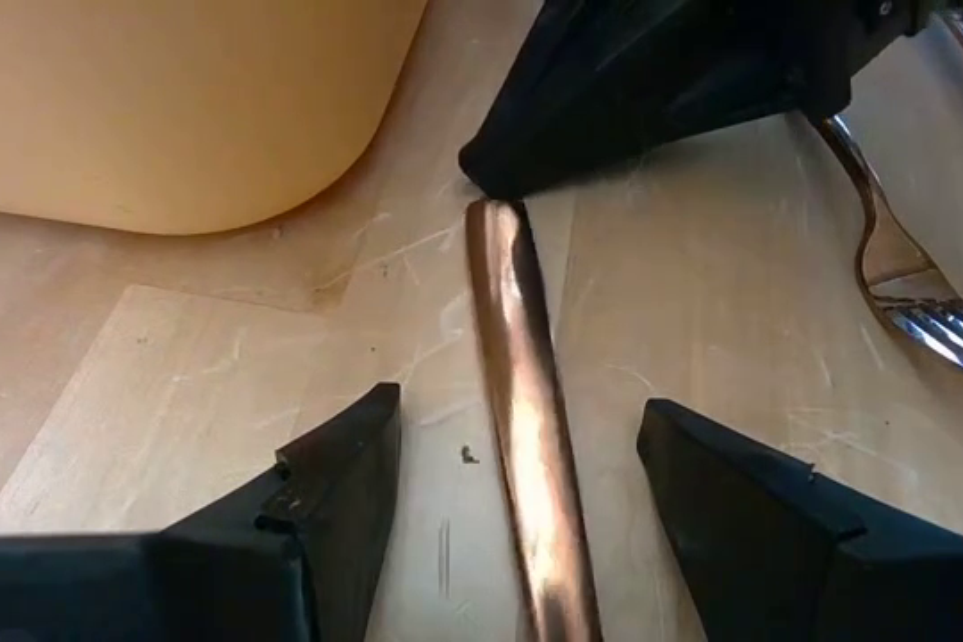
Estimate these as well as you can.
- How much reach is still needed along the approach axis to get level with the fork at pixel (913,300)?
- 1.1 cm
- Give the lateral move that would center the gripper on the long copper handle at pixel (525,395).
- 0.4 cm to the left
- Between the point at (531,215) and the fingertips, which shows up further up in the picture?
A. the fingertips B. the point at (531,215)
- B
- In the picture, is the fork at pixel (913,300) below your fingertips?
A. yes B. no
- B
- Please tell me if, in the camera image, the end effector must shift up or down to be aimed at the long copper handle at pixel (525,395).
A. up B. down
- A
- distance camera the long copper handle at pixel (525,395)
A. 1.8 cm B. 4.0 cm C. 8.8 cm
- C
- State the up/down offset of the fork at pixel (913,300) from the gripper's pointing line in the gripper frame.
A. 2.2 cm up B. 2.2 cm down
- A
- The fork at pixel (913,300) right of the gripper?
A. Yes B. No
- A
